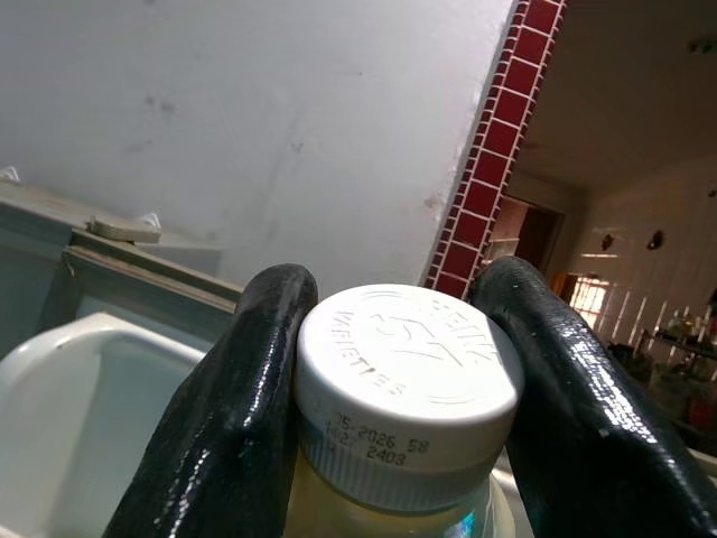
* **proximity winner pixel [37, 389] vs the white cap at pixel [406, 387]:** The white cap at pixel [406, 387].
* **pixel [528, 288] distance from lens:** 78 millimeters.
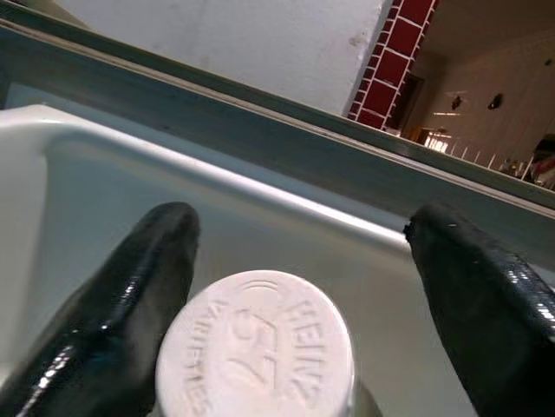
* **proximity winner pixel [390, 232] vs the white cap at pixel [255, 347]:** The white cap at pixel [255, 347].
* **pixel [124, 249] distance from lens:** 69 millimeters.
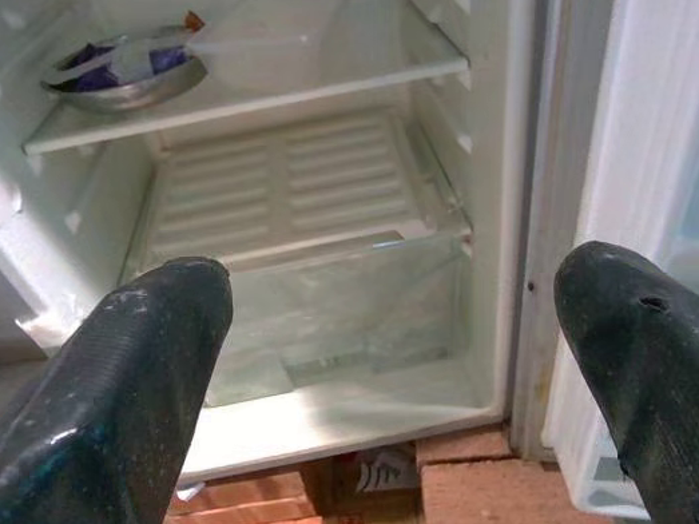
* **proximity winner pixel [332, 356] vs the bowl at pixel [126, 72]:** The bowl at pixel [126, 72].
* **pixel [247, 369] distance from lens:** 669 millimeters.
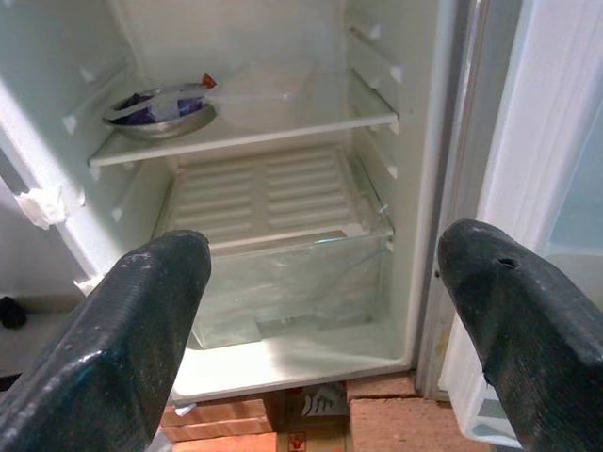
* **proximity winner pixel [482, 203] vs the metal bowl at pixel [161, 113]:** Pixel [482, 203].
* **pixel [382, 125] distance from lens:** 507 millimeters.
